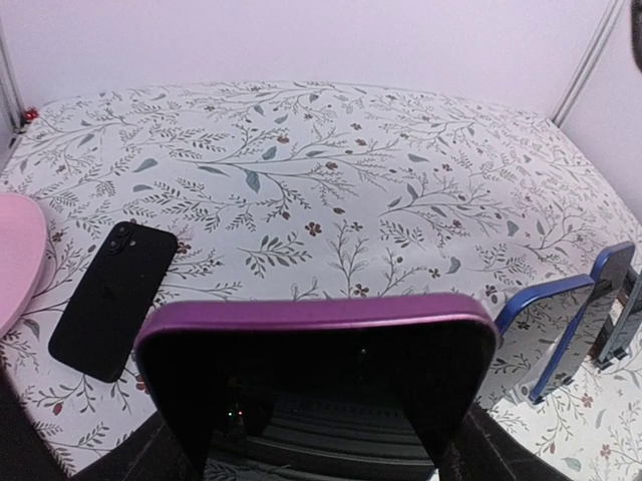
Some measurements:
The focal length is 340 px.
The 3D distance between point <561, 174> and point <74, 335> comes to 75 centimeters.
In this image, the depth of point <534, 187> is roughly 47 centimeters.
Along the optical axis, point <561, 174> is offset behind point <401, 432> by 46 centimeters.
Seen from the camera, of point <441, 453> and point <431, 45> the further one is point <431, 45>.
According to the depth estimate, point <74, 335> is 22 centimeters from the camera.
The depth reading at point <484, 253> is 36 centimeters.
